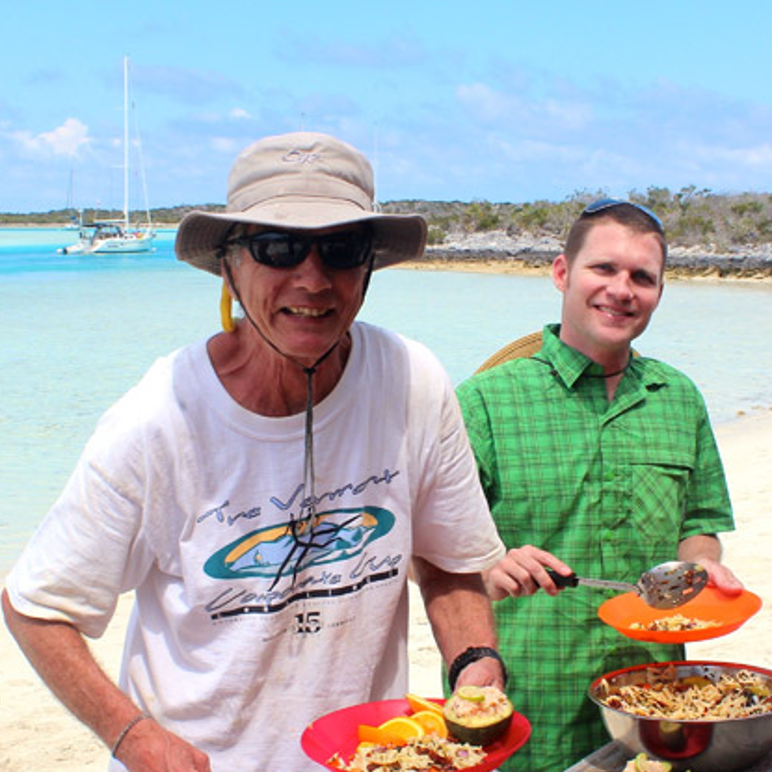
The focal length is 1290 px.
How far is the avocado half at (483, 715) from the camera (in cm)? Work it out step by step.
Opposite edges: (443, 712), (514, 712)
True size ~ 13.4 cm
Size in the image = 514 - 443 = 71 px
Distance from the camera = focal length * true size / size in the image = 1290 * 13.4 / 71 = 243.5 cm
